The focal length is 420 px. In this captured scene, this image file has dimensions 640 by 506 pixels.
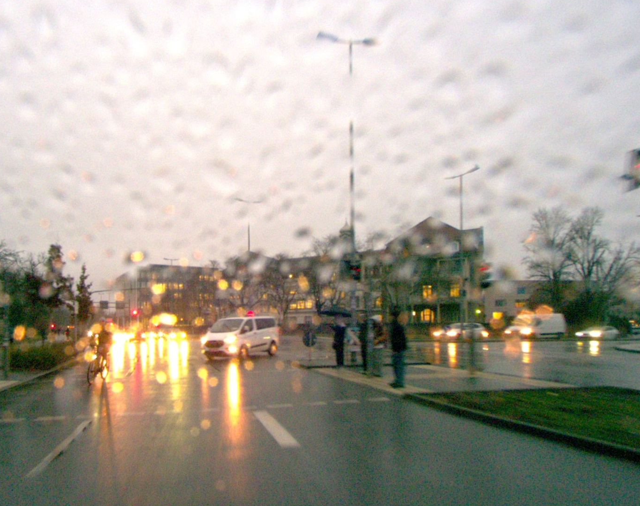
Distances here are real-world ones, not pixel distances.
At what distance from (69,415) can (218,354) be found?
11.6m

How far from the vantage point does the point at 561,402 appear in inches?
354

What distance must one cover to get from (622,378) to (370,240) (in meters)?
67.6

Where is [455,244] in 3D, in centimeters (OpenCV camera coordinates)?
(2358, -66, 9000)

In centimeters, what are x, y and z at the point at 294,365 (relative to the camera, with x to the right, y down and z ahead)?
(-104, 419, 1566)

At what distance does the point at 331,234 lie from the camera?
273 ft

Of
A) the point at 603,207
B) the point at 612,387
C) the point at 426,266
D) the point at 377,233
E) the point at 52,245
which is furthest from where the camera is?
the point at 603,207

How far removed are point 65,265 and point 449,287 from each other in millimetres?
65978

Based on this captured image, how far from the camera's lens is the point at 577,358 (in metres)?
19.5

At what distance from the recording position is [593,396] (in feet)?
32.4

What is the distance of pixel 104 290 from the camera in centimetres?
3742

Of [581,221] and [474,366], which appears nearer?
[474,366]

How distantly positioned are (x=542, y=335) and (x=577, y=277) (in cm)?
4091

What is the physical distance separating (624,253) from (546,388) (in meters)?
77.9

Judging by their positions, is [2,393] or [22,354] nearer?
[2,393]

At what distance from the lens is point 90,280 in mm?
29042

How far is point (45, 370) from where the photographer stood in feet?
45.5

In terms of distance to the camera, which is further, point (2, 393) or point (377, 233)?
point (377, 233)

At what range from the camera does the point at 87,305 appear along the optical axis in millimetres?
28875

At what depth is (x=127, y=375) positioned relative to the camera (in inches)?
522

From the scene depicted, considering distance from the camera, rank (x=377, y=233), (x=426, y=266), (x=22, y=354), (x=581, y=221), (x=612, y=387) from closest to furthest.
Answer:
(x=612, y=387), (x=22, y=354), (x=426, y=266), (x=377, y=233), (x=581, y=221)

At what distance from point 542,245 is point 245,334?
3088 inches

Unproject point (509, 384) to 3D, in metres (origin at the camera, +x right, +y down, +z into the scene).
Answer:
(4.60, 3.43, 11.89)
